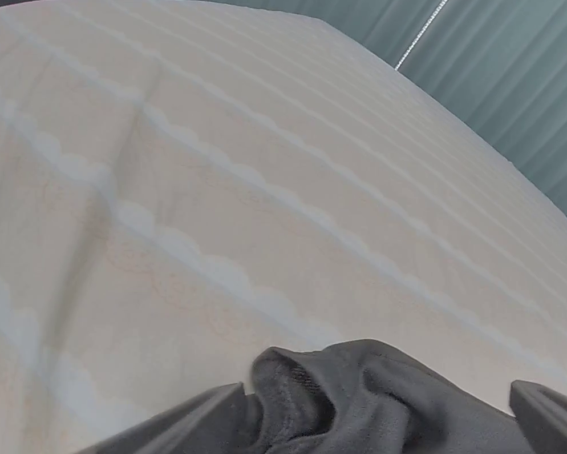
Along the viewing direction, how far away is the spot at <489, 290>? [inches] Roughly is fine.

9 inches

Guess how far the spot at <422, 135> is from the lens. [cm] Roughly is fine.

48 centimeters

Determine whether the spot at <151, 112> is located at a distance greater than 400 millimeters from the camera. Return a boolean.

false

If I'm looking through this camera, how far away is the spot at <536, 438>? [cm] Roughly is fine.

5 centimeters

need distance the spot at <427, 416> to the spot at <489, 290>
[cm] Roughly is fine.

17 centimeters

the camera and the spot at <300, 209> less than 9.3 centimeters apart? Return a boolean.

false

